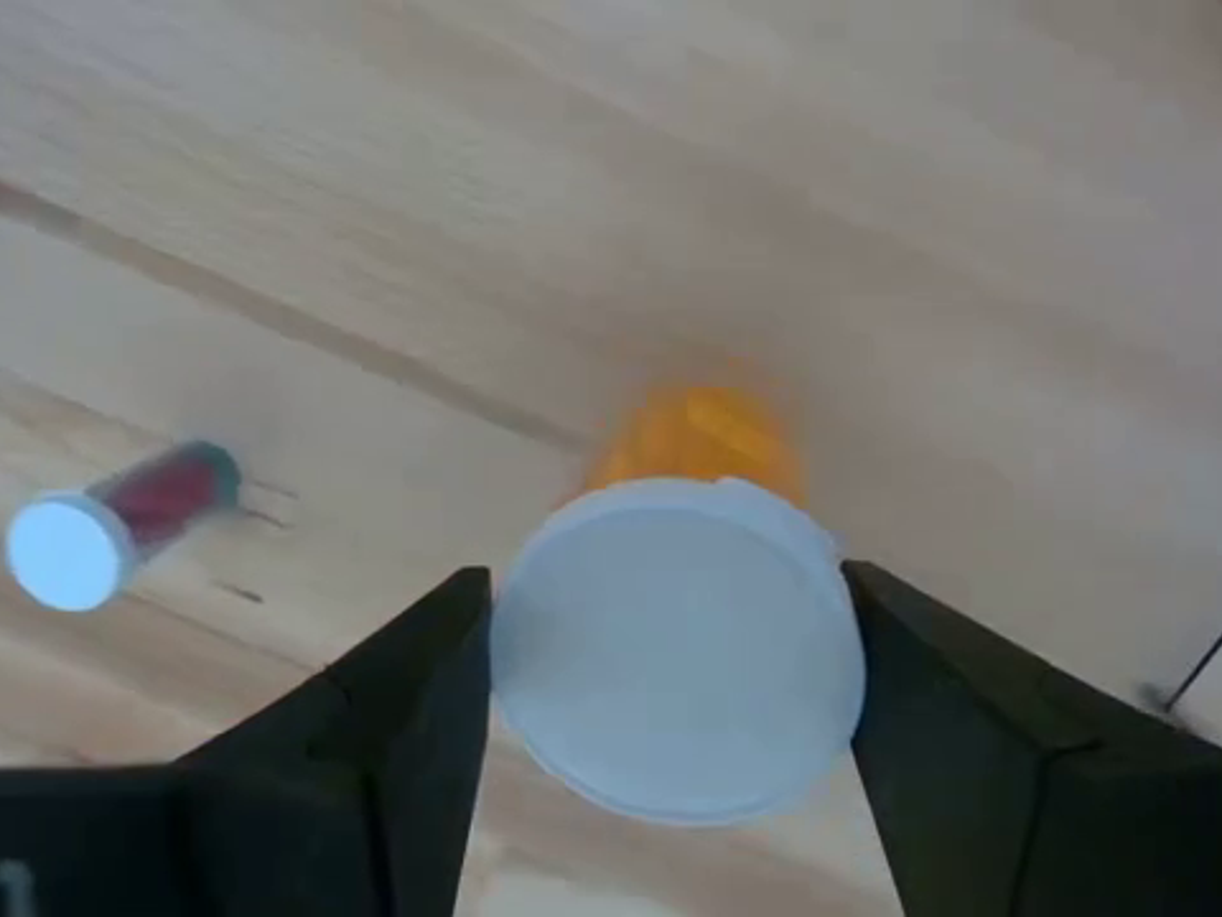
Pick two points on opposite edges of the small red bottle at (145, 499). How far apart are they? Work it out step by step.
Real size ≈ 6.4 cm
Edges: (19, 584), (222, 448)
Apparent size = √((222 − 19)² + (584 − 448)²) = 244 px
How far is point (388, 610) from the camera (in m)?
0.250
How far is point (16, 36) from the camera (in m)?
0.169
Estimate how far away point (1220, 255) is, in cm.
16.2
